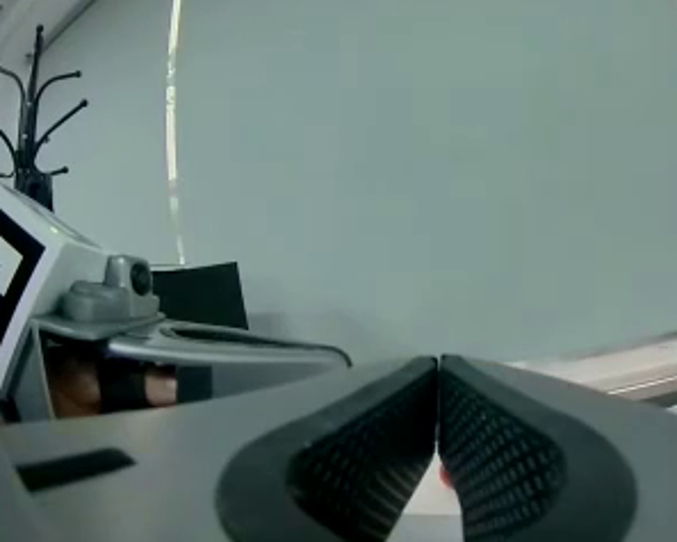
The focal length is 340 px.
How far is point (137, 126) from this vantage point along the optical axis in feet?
4.250

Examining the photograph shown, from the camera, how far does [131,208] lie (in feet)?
4.463

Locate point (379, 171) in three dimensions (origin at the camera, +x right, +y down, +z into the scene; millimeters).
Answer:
(97, -250, 853)

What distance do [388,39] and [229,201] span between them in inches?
26.78

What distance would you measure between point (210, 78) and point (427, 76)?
75.6 centimetres

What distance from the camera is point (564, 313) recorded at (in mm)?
706

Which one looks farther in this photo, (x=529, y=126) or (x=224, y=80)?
(x=224, y=80)

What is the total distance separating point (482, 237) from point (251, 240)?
673 mm

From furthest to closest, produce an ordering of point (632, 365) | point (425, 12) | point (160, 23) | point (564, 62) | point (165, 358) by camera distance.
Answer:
point (160, 23) → point (632, 365) → point (425, 12) → point (564, 62) → point (165, 358)

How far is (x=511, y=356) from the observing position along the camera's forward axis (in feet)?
2.567

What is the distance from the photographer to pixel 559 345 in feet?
2.375

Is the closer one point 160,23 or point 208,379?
point 208,379

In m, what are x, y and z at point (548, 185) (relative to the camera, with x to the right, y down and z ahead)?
(0.473, -0.185, 0.670)

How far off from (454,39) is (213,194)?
870mm

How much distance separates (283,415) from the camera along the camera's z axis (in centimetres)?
7.9

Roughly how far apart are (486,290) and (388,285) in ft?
0.819

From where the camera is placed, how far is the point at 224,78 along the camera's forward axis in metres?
1.051

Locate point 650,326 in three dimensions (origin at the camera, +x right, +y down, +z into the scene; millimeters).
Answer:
(715, 176, 613)

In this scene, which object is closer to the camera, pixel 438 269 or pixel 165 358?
pixel 165 358

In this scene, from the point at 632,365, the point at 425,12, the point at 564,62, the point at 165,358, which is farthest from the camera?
the point at 632,365

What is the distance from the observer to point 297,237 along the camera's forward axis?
0.999 m

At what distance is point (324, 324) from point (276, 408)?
0.931m

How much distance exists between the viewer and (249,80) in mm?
1004
